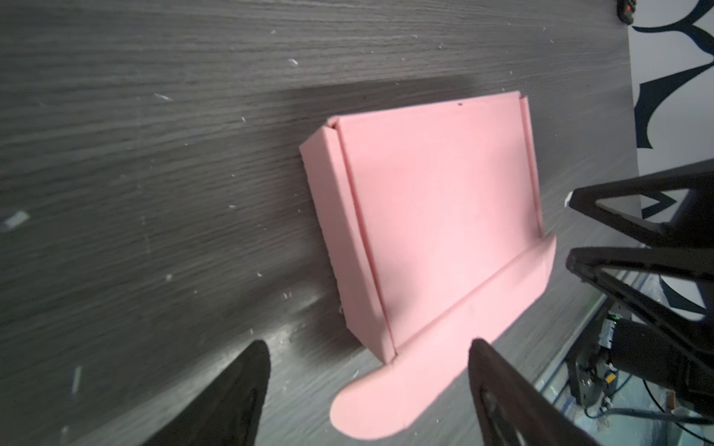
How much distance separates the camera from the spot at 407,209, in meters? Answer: 0.119
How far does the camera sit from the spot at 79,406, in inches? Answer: 3.7
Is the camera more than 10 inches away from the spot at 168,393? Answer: Nope
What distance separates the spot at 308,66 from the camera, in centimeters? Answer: 13.6
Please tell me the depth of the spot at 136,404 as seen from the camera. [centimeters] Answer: 10.1
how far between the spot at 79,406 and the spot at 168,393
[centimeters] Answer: 2.6
